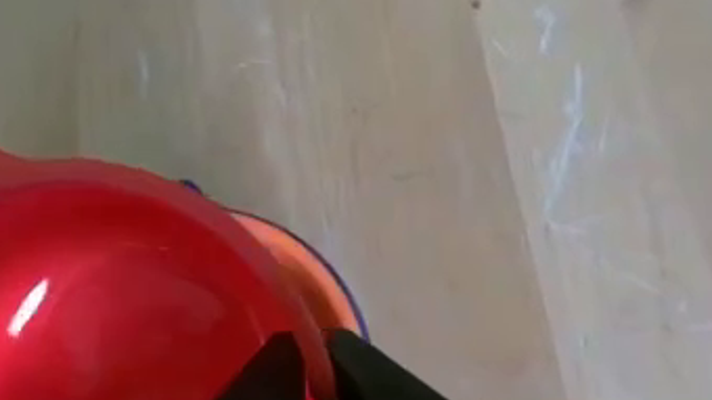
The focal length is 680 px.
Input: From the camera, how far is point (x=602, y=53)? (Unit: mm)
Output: about 238 millimetres
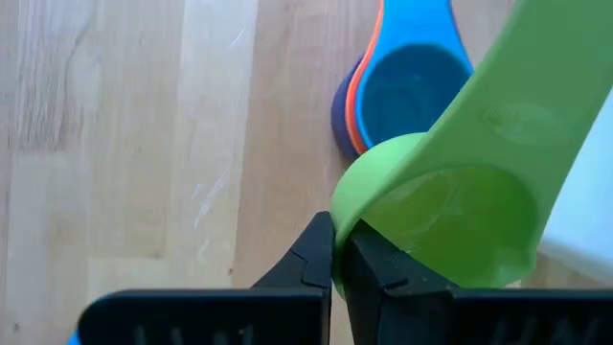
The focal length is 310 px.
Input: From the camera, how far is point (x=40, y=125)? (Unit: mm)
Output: about 193 millimetres
